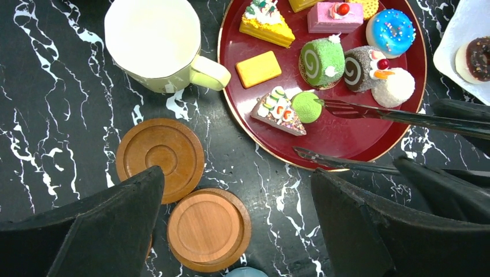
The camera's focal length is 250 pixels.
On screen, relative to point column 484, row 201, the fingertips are higher.
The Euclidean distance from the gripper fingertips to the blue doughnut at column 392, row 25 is 34.2 centimeters.
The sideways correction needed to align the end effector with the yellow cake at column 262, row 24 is 3.0 centimeters right.
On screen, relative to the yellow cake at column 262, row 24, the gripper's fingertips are lower.
